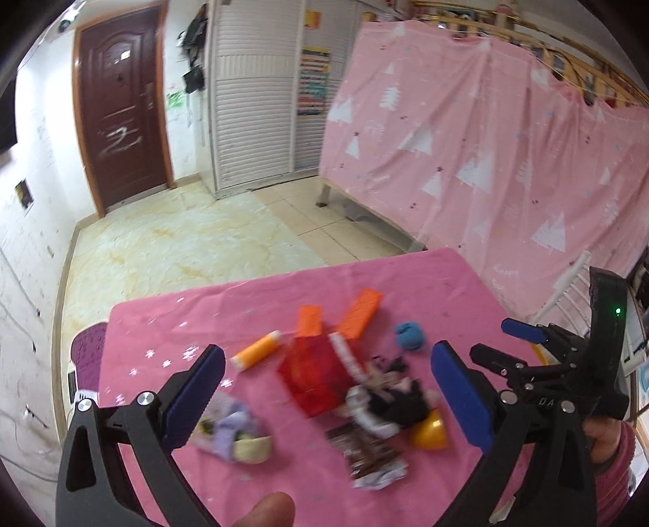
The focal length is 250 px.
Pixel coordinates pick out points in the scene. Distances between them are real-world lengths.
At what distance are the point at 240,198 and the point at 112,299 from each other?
1.315 m

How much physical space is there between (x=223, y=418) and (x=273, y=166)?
226.6cm

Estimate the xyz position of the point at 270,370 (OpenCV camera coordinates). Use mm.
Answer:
(-58, 99, 243)

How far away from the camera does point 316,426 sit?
20.6 centimetres

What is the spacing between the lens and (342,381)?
0.191 metres

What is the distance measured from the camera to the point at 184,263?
1.377 metres

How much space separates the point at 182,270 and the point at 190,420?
4.943ft

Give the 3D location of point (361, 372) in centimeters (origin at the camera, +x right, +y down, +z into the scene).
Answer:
(2.9, 7.9, 19.3)

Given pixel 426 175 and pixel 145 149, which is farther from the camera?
pixel 145 149

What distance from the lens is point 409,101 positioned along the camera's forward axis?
1101 mm

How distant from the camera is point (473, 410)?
0.065 m

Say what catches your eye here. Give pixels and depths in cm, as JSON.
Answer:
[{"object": "crumpled brown wrapper", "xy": [371, 456], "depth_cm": 16.7}]

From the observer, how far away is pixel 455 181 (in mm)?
1113

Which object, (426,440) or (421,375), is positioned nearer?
(426,440)

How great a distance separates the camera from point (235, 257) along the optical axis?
1.459m

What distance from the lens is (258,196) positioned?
201.7 centimetres

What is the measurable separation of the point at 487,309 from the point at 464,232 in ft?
3.141
